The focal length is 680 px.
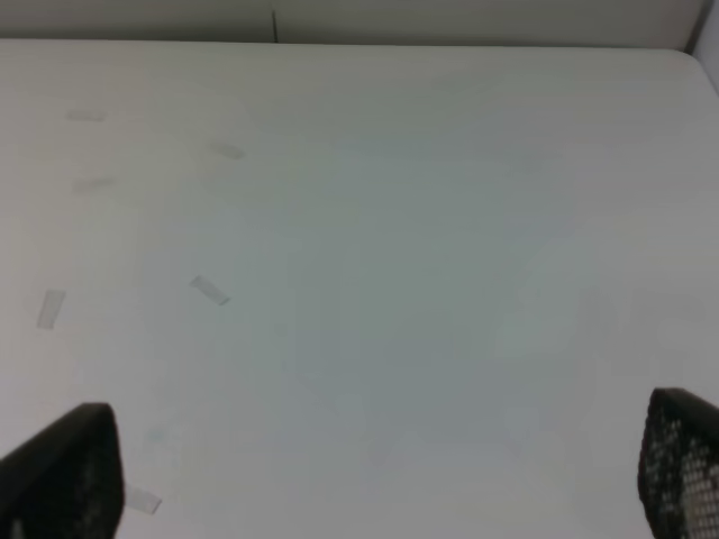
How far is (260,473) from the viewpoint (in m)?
0.396

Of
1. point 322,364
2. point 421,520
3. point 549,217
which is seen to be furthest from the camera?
point 549,217

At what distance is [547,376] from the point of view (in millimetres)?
444

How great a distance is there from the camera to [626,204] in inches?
21.74

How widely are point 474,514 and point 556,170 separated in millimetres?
311

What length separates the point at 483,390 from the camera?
1.433 feet

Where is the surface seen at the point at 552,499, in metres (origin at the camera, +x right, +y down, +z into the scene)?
(0.108, 0.130, 0.392)

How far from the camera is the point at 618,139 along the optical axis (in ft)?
1.992

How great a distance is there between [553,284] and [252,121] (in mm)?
298

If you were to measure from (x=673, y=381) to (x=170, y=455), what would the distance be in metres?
0.318

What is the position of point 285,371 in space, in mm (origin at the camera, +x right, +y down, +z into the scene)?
(-49, 65, 441)

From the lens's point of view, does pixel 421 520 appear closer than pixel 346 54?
Yes

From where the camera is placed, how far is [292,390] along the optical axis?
433mm

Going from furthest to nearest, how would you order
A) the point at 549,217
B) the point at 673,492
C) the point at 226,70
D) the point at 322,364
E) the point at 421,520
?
the point at 226,70, the point at 549,217, the point at 322,364, the point at 421,520, the point at 673,492

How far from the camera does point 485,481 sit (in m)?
0.397

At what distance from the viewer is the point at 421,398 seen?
431mm

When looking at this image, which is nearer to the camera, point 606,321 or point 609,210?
point 606,321

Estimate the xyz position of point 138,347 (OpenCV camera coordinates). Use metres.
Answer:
(-0.146, 0.051, 0.450)

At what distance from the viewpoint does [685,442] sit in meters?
0.094

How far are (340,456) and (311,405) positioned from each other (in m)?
0.038

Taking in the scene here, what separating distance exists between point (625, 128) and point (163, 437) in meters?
0.469

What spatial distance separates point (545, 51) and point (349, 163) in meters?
0.264
